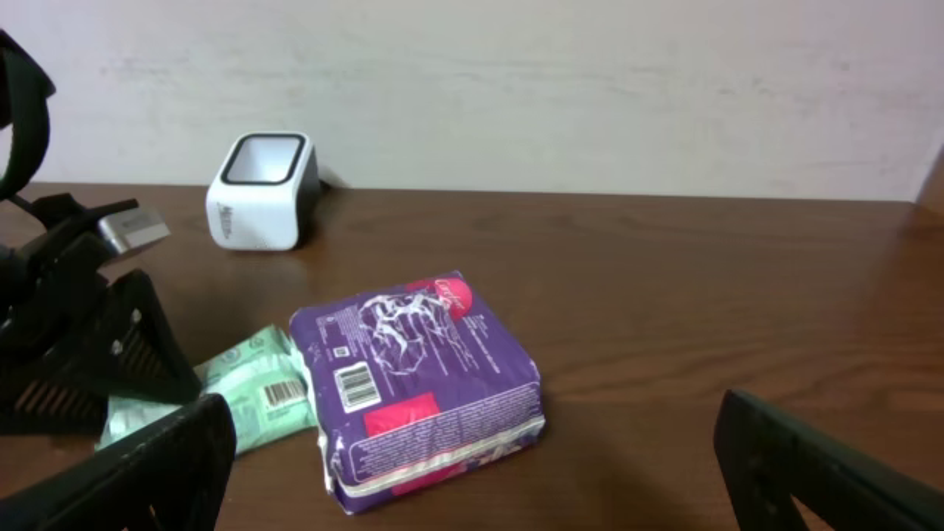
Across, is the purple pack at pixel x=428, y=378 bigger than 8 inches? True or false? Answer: false
